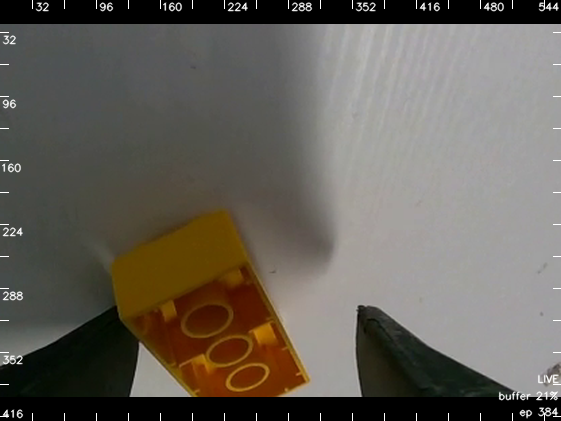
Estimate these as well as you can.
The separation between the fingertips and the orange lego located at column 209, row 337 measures 0.8 inches.
